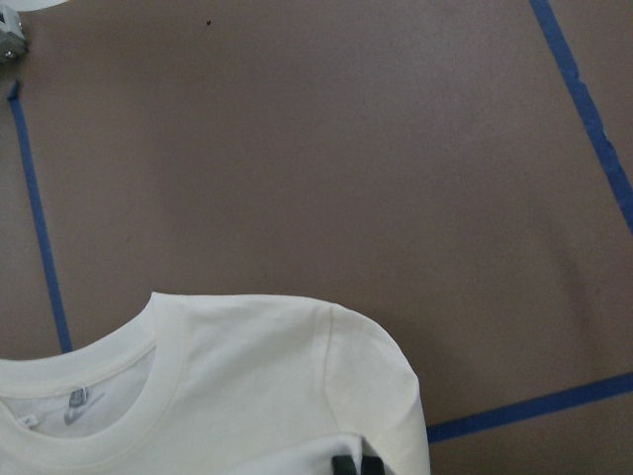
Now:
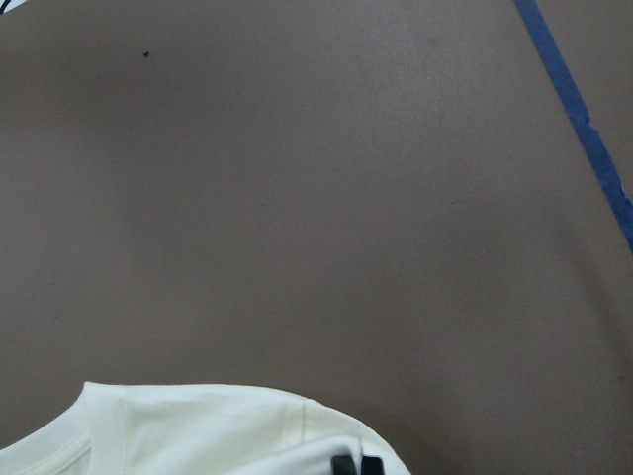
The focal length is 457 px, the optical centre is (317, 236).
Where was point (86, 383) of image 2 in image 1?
[153, 293]
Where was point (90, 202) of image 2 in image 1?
[157, 146]
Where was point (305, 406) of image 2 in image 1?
[332, 309]
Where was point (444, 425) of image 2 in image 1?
[448, 327]
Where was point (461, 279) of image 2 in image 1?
[465, 208]
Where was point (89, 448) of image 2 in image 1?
[154, 347]
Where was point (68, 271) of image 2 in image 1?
[139, 203]
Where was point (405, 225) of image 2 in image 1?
[420, 163]
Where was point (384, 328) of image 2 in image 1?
[400, 248]
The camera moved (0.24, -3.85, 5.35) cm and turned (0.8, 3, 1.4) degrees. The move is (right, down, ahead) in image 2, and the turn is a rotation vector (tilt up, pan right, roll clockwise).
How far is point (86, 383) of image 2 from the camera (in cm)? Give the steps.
Match in image 1: (153, 293)
Lens distortion: small
With the camera's turn undone = (153, 293) rotated by (-0.8, -3, -1.4) degrees = (127, 305)
Parallax in y = 305 - 383 = -78 px
Pixels from centre = 305 - 236 = 69 px
Depth = (focal length · move down - pixels from centre · move ahead) / parallax = (457 · (-3.85) - 69 · 5.35) / (-78) = (-1759.45 - 369.15) / (-78) = -2128.6 / (-78) = 27.3 cm
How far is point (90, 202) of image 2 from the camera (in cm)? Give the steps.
Match in image 1: (157, 146)
Lens distortion: small
With the camera's turn undone = (157, 146) rotated by (-0.8, -3, -1.4) degrees = (128, 155)
Parallax in y = 155 - 202 = -47 px
Pixels from centre = 155 - 236 = -81 px
Depth = (focal length · move down - pixels from centre · move ahead) / parallax = (457 · (-3.85) - (-81) · 5.35) / (-47) = (-1759.45 - (-433.35)) / (-47) = -1326.1 / (-47) = 28.2 cm
